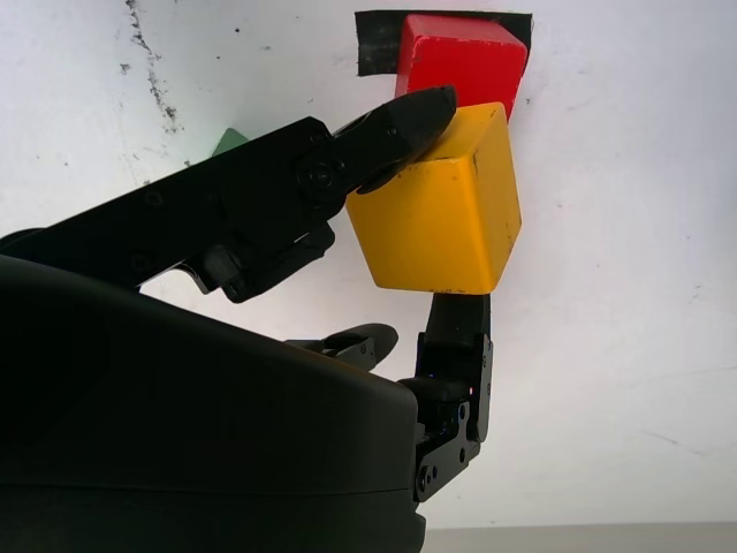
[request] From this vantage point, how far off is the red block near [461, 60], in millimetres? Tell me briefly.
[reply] Close to 183 mm.
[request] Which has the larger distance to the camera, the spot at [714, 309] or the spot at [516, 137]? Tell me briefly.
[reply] the spot at [714, 309]
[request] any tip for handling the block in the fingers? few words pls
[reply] Grip opposite faces, keep it level.
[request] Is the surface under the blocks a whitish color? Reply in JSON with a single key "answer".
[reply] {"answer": "yes"}
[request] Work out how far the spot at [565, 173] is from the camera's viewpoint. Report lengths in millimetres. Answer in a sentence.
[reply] It's about 273 mm away.
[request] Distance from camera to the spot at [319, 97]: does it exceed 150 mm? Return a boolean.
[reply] True
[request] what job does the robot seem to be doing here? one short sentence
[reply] It seems to be picking up and placing or stacking colored blocks.
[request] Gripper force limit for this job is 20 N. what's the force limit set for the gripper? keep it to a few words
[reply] 20 N
